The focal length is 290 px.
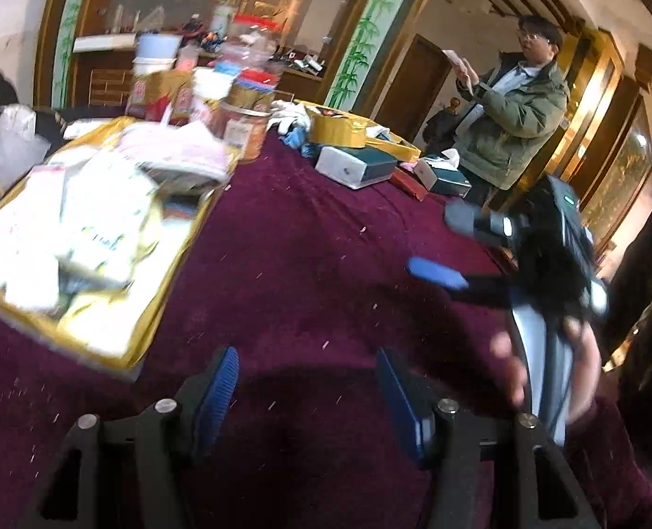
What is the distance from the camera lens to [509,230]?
14.4 cm

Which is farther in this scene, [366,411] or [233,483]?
[366,411]

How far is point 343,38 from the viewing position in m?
0.988

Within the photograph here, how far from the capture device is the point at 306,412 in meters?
0.172

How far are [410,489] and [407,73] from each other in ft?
15.726

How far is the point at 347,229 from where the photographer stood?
360mm

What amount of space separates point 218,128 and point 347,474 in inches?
16.58

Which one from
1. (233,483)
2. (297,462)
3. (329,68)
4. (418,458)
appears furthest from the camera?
(329,68)

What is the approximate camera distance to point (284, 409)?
16.8 cm

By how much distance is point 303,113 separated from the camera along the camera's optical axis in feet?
1.896

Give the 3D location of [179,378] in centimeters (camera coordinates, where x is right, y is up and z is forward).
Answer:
(-9.1, -7.1, 15.3)

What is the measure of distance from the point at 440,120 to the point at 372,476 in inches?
130.65

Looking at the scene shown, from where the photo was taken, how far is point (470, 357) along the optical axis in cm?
27.8

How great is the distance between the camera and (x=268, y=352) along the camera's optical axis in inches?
7.67

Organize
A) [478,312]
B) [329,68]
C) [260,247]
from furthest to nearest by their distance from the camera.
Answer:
[329,68]
[478,312]
[260,247]

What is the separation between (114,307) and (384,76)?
1.425m

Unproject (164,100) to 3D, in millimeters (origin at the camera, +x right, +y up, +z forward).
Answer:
(-225, 238, 316)

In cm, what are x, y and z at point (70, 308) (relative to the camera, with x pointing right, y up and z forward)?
(-16.7, -2.8, 13.2)

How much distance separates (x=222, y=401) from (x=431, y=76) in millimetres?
4965

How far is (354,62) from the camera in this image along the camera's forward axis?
1171 mm

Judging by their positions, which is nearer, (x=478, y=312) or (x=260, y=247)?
(x=260, y=247)

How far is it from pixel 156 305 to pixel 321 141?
0.401 meters
